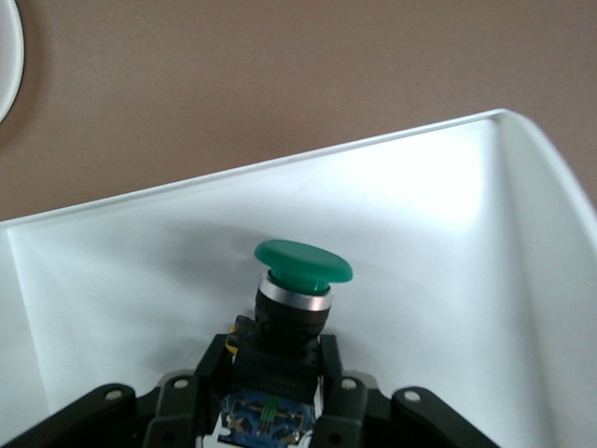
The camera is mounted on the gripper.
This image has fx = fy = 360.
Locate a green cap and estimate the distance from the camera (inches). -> 303,260, 5.3 inches
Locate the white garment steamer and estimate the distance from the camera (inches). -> I can't spot any white garment steamer.
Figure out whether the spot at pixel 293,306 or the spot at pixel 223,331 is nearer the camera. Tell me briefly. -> The spot at pixel 293,306 is in front.
